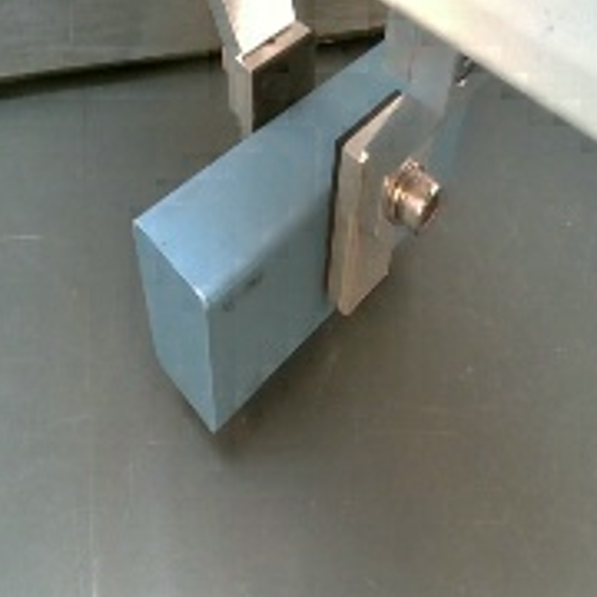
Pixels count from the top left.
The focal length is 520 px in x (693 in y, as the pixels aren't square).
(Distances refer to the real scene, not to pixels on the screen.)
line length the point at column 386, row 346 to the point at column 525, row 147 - 109 mm.
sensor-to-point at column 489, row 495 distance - 147 mm.
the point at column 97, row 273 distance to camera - 180 mm.
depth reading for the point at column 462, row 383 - 166 mm.
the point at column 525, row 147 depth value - 230 mm.
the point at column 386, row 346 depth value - 172 mm.
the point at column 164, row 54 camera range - 238 mm.
